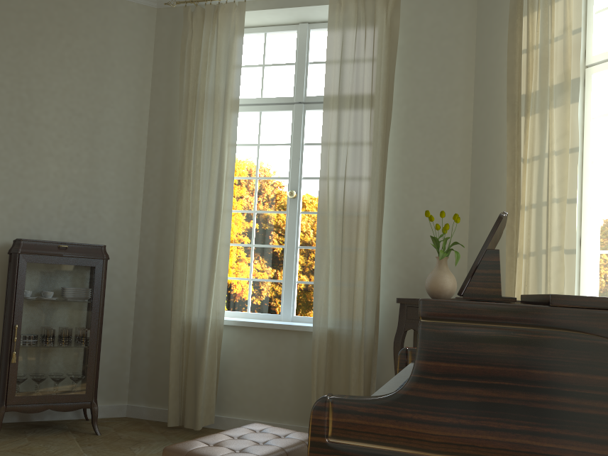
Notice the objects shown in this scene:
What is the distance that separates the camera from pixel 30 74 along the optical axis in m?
4.98

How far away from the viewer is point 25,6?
4.99 meters

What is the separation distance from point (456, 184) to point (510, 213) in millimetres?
695

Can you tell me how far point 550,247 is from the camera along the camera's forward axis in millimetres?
3715

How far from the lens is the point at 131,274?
17.3 ft

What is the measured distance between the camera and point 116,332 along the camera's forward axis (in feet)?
17.0

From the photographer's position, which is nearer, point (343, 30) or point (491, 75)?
point (491, 75)

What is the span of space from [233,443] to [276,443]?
0.17 meters

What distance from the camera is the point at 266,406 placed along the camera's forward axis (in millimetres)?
4848

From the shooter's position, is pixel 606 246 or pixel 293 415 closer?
pixel 606 246

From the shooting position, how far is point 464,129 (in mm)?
4631

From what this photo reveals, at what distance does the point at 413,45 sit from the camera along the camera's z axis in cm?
480

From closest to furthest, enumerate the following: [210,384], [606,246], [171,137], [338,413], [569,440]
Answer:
[569,440] → [338,413] → [606,246] → [210,384] → [171,137]

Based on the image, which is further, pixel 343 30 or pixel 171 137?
pixel 171 137

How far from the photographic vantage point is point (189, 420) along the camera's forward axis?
15.7 ft

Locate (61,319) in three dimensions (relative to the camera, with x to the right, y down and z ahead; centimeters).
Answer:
(-173, 65, 447)

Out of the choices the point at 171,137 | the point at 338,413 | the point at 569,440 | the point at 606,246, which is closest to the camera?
the point at 569,440

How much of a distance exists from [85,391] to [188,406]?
78 centimetres

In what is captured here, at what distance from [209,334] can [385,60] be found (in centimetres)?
246

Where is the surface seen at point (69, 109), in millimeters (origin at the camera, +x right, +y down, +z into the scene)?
(-1900, -958, 5101)

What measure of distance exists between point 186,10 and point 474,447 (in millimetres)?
4642

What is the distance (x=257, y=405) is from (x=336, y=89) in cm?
252

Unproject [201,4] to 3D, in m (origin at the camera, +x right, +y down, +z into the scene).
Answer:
(-0.87, -1.89, 5.37)
